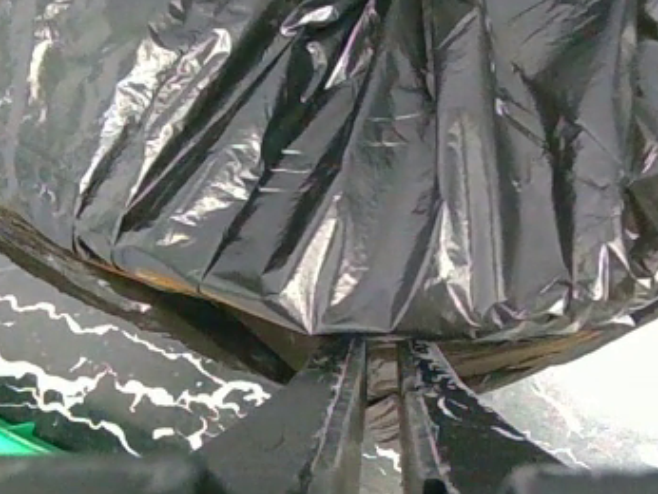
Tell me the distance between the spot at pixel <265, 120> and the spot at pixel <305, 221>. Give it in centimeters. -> around 1.7 cm
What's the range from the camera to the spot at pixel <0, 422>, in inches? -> around 16.3 in
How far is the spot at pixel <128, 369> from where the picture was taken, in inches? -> around 16.8 in
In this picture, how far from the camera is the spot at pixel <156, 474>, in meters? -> around 0.036 m
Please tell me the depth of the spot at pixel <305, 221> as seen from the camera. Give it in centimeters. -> around 11.5 cm
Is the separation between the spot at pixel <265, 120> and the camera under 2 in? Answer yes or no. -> no
